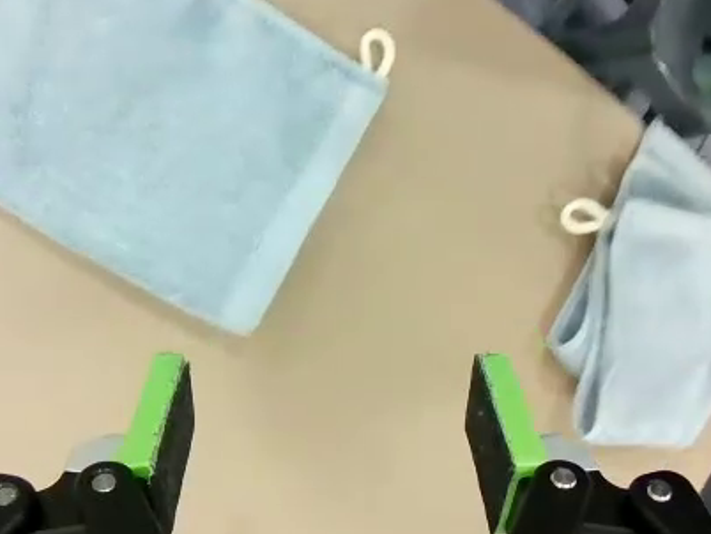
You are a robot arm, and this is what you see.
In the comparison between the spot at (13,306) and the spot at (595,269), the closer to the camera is the spot at (13,306).
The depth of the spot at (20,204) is 0.313 m.
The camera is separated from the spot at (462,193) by 0.385 m.
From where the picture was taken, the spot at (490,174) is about 0.389 m away.
